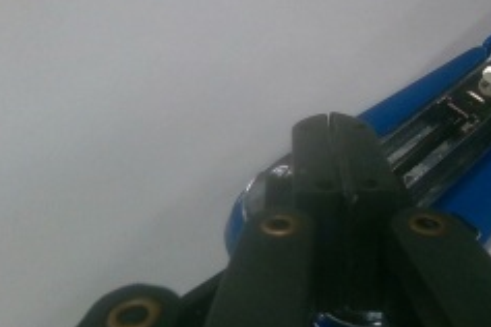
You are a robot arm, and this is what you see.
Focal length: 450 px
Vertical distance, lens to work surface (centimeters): 11.9
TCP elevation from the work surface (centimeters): 3.1
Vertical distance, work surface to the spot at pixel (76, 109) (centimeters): 0.0
